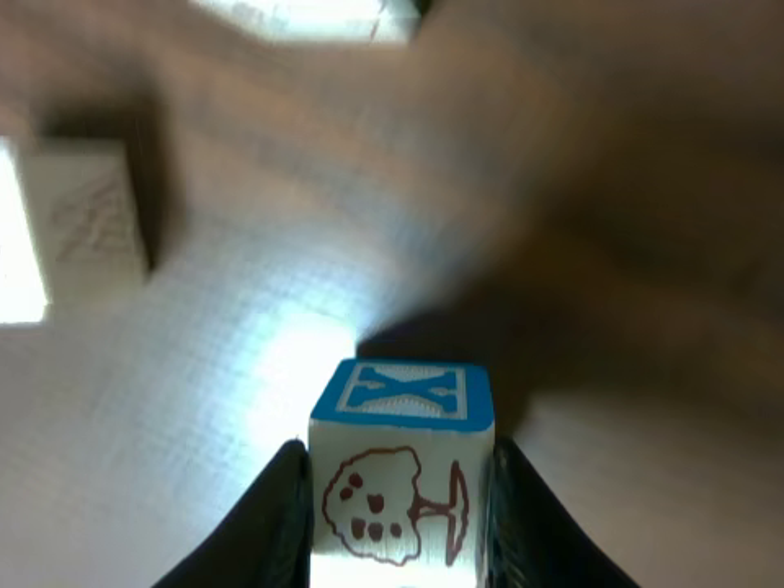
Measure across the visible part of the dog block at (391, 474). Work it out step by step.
Actual span ≈ 2.6 cm
Opposite edges: (312, 470), (486, 479)
Span in pixels = √((486 − 312)² + (479 − 470)²) = 174 px
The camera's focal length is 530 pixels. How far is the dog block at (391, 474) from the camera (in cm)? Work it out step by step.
Distance = focal length × actual span ÷ span in pixels = 530 × 2.6 ÷ 174 = 7.9 cm
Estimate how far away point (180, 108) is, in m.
0.113
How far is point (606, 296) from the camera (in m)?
0.102
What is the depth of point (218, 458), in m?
0.132
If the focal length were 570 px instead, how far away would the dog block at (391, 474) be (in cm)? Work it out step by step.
Distance = focal length × actual span ÷ span in pixels = 570 × 2.6 ÷ 174 = 8.5 cm
